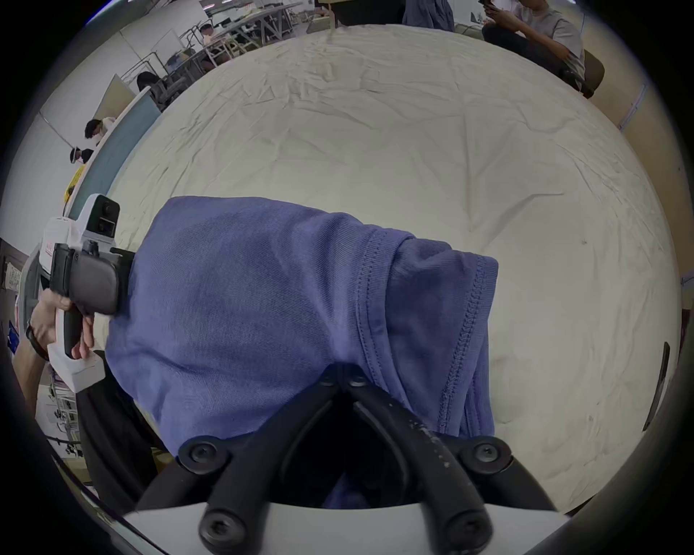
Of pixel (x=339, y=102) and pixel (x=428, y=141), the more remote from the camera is pixel (x=339, y=102).
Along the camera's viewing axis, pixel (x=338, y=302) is 97 mm out.
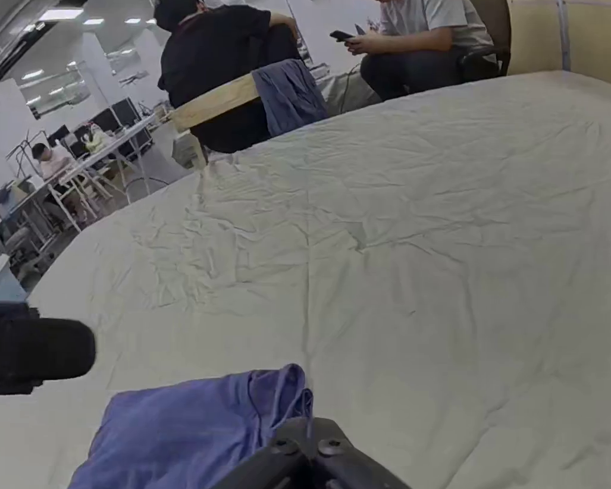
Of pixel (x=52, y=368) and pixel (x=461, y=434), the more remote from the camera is pixel (x=461, y=434).
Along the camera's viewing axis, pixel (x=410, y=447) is 229 mm out.
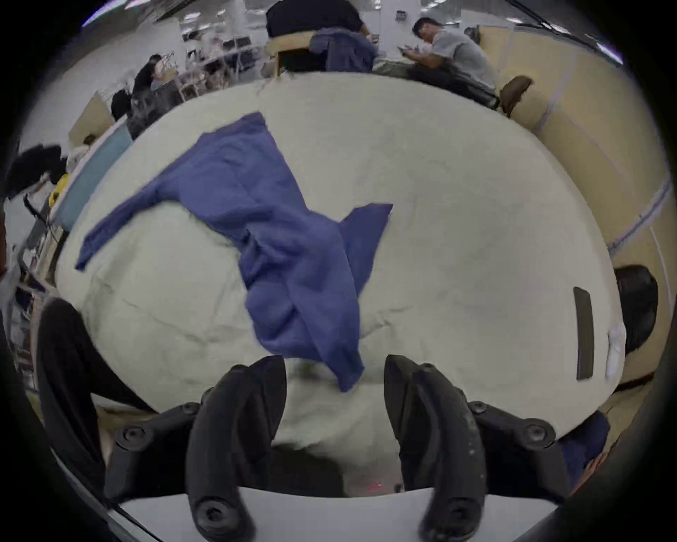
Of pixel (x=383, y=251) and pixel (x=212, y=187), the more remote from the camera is pixel (x=212, y=187).
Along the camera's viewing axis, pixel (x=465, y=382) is 145 mm out.
